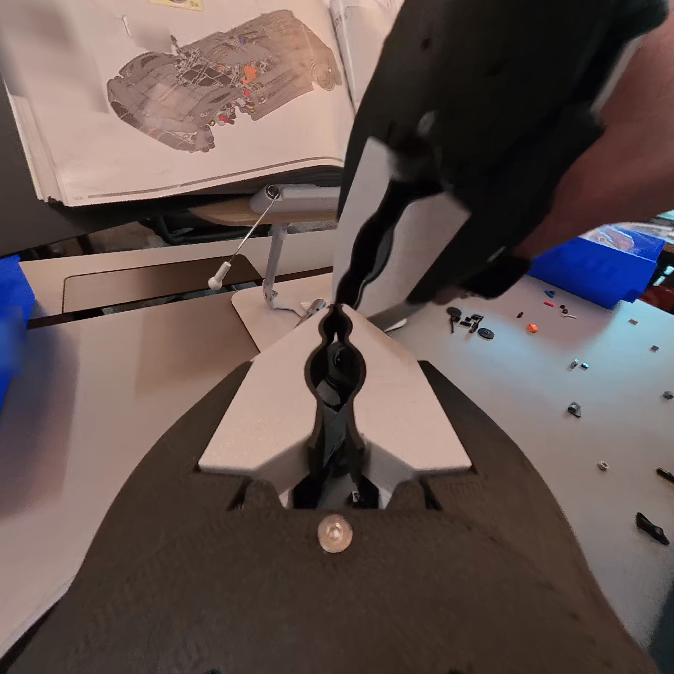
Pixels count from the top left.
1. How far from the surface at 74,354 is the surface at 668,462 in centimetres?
63.8
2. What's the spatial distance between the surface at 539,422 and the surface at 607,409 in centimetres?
10.8
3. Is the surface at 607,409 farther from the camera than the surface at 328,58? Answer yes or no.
Yes.
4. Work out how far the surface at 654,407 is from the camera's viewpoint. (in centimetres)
35.7
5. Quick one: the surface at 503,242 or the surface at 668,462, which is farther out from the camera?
surface at 668,462
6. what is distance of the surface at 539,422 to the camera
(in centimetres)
31.6
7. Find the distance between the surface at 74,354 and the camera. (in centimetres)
30.2
